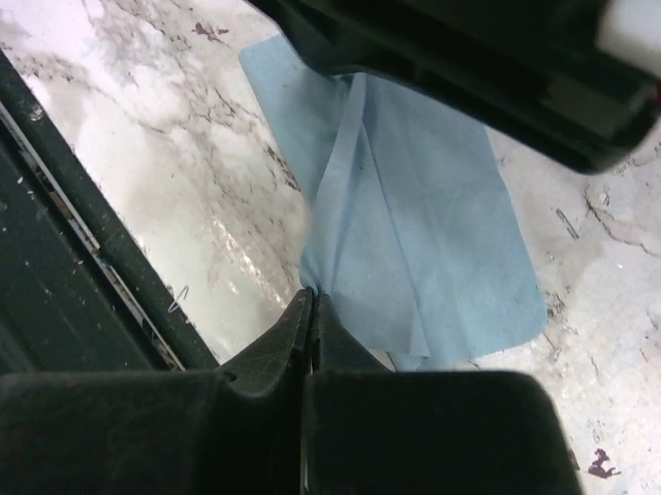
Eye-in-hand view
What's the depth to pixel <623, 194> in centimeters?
14.4 cm
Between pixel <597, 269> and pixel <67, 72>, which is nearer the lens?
pixel <597, 269>
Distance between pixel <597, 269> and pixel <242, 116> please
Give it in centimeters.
14.5 cm
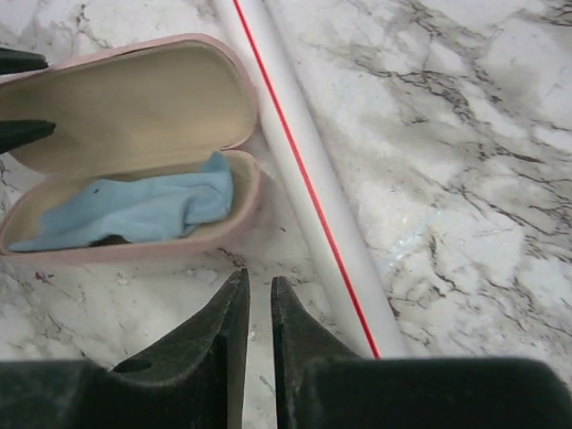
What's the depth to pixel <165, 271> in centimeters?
24.2 cm
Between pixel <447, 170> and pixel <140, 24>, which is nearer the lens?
pixel <447, 170>
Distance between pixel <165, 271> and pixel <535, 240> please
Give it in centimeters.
18.7 cm
